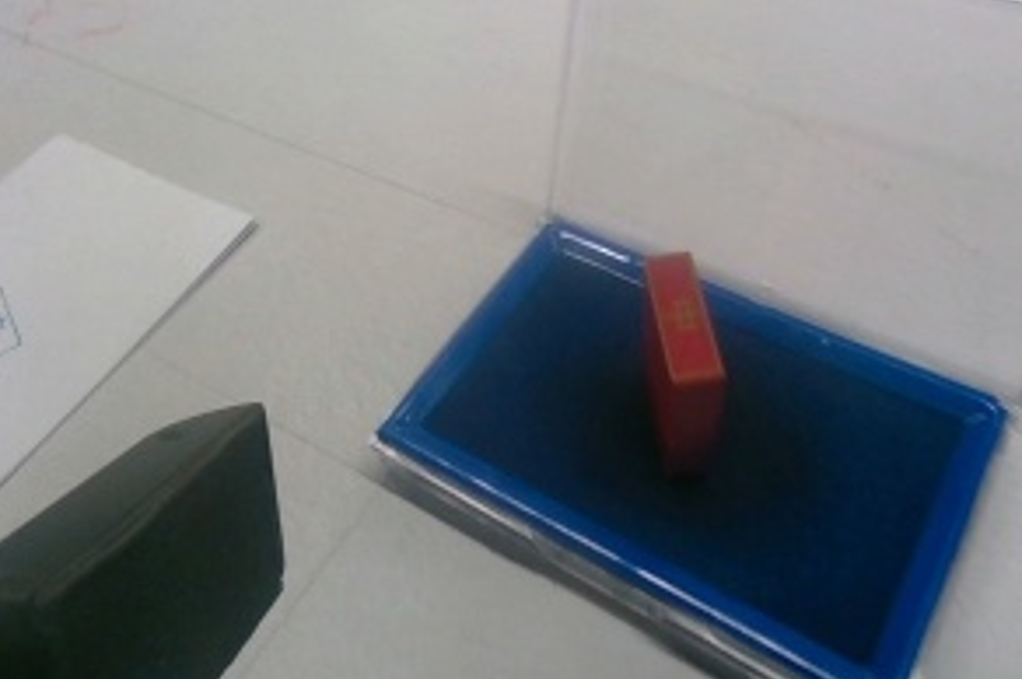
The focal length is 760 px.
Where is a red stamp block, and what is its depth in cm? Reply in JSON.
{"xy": [684, 365], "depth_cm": 14.7}
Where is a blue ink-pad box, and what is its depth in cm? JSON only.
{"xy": [579, 421], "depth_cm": 18.8}
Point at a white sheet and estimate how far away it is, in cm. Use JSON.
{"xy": [1, 341], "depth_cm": 23.8}
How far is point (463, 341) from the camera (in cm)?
20.1
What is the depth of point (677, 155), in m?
0.26
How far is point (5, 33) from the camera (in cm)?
33.0
